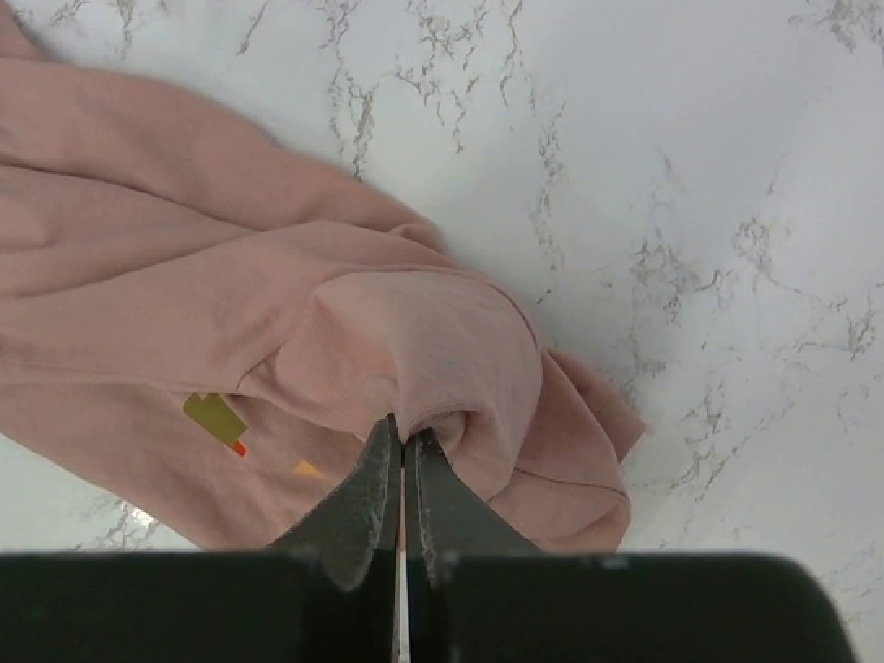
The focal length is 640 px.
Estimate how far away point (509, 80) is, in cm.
31.8
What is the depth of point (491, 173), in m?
0.319
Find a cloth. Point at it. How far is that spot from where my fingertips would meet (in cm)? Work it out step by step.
Where the fingertips would meet: at (404, 439), depth ≈ 14.9 cm
Cloth: at (161, 296), depth ≈ 29.2 cm
Ahead = object depth − fingertip depth = 29.2 − 14.9 = 14.3 cm
Right of the fingertips ≈ -11.4 cm
Down from the fingertips ≈ -4.6 cm
Total distance = √(ahead² + right² + down²) = √(14.3² + (-11.4)² + (-4.6)²) = 18.9 cm
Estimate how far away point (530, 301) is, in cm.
31.5
